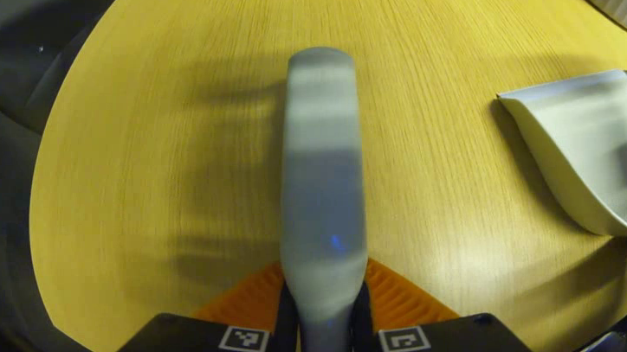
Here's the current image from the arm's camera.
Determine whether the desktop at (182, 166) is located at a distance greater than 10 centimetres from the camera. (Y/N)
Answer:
Y
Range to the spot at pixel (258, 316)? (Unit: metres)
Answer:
Close to 0.094 metres.
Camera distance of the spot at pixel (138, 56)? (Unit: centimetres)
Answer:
I'd estimate 23.6 centimetres.
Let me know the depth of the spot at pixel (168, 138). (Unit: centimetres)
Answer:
Roughly 20.4 centimetres.
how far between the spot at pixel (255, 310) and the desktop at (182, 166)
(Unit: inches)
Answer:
Approximately 5.6 inches.
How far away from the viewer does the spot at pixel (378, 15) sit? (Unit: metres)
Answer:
0.204 metres from the camera.
